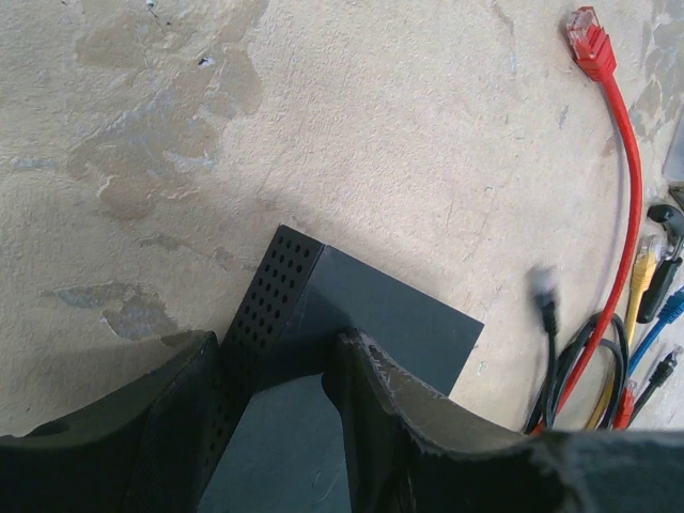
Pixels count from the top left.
Need the closer of the flat matte-black switch box at pixel (383,326) and the tan table at pixel (62,107) to the camera.
Answer: The tan table.
Let me know the depth of the point at (332,426).
Answer: Roughly 6.3 in.
Guess how far the point at (204,236) is from the lens.
Answer: Roughly 5.3 in.
depth of the point at (12,79)
Answer: Roughly 3.8 in.
Estimate the distance from the camera to the point at (618,139).
Answer: Roughly 10.9 in.
Find the difference in distance from the camera, the point at (662,213) versus the point at (484,368).
Answer: Roughly 2.8 in.
At what distance from the camera does the point at (100,320) appear?
Answer: Roughly 4.8 in.
How much distance lies between the tan table at pixel (62,107) and the point at (100,320), point to point?
Answer: Roughly 2.2 in.
